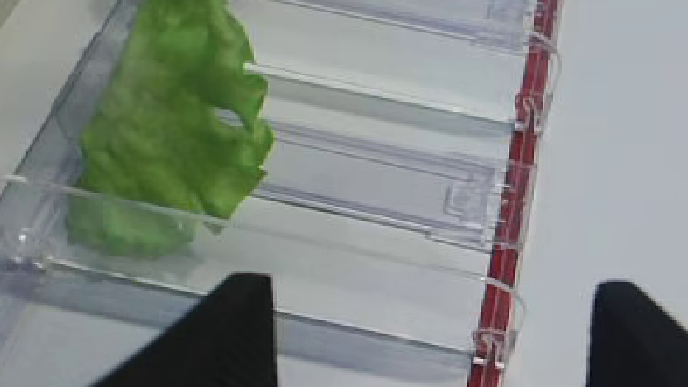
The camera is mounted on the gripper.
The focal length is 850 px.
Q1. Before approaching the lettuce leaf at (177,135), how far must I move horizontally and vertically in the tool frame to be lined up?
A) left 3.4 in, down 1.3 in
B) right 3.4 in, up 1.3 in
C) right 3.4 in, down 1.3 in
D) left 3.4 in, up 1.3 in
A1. A

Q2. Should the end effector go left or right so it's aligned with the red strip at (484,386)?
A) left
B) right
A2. B

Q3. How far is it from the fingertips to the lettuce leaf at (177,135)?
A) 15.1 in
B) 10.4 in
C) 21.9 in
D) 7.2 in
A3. D

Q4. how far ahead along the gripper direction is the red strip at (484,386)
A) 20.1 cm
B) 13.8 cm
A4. B

